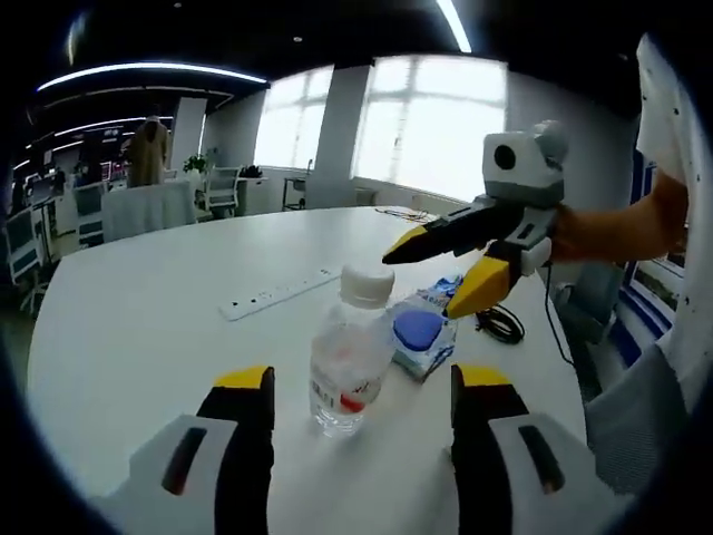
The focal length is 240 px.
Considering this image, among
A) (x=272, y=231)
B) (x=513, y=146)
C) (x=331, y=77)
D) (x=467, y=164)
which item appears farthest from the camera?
(x=331, y=77)

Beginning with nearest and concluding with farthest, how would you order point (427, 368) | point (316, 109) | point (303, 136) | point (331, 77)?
point (427, 368), point (331, 77), point (316, 109), point (303, 136)

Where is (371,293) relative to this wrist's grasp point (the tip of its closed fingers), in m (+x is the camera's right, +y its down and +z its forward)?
(0.007, -0.034, 0.009)

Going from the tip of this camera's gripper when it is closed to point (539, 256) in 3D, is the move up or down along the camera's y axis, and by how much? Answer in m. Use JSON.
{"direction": "up", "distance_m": 0.056}

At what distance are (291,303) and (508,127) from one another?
252.3 centimetres

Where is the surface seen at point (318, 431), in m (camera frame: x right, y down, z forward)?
(-0.045, 0.167, 0.188)

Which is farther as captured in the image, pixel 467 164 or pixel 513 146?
pixel 467 164

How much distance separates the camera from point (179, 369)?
0.656ft

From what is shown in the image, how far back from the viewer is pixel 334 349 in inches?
5.58

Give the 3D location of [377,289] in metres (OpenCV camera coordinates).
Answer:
(0.008, 0.014, 0.133)

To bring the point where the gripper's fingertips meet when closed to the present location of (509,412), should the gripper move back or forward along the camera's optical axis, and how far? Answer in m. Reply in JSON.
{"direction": "back", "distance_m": 0.067}

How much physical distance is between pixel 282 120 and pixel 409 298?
4176 millimetres

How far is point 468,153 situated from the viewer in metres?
2.082

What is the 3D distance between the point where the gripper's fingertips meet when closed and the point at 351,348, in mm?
16

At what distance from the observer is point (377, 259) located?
67.6cm

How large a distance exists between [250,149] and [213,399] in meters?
5.020

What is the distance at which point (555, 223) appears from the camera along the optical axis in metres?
0.146

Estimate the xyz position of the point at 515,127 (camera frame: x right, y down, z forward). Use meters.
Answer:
(1.523, -1.369, 1.678)

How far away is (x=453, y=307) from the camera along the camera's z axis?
0.410ft

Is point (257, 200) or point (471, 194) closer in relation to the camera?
point (471, 194)

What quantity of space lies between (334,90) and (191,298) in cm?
343.6

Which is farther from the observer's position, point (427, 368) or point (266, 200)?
point (266, 200)

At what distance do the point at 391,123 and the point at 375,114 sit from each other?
26.9cm

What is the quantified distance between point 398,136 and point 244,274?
8.538 ft

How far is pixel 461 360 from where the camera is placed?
0.321 meters

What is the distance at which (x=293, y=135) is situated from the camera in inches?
130.11

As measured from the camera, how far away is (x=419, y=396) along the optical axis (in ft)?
0.825
